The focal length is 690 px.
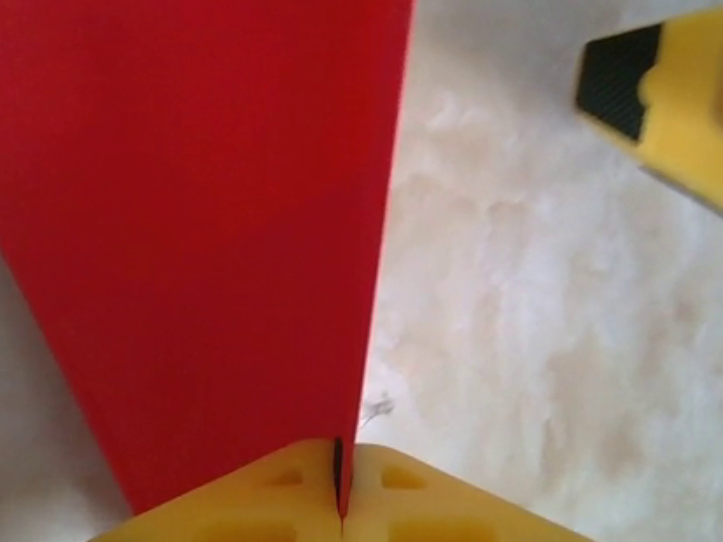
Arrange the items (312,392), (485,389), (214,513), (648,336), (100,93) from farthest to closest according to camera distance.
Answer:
(648,336) > (485,389) > (312,392) > (100,93) > (214,513)

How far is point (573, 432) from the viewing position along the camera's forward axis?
20.8 cm

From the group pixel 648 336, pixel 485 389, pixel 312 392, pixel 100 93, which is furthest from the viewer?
pixel 648 336

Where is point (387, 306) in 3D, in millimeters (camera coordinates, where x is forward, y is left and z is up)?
(153, -6, -8)

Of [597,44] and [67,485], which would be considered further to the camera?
[597,44]

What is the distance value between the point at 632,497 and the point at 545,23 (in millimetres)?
155

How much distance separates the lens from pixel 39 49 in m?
0.097

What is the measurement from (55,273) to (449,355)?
0.096 metres

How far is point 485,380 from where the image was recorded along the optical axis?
0.178 m

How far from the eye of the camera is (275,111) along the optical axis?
0.119 metres

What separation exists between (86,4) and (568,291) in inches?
6.09

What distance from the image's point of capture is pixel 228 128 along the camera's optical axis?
4.50 inches

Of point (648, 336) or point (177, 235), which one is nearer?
point (177, 235)

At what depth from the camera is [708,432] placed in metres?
0.279

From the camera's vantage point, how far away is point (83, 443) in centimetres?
10.6

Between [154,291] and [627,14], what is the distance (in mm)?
201

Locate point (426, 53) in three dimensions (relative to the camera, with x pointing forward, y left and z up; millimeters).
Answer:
(162, -15, 52)

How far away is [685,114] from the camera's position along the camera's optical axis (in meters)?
0.135

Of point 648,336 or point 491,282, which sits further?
point 648,336

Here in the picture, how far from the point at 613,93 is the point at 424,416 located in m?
0.081

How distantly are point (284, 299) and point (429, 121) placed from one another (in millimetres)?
66

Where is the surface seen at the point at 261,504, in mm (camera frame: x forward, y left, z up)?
(75, 11, -25)

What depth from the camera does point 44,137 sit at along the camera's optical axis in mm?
98
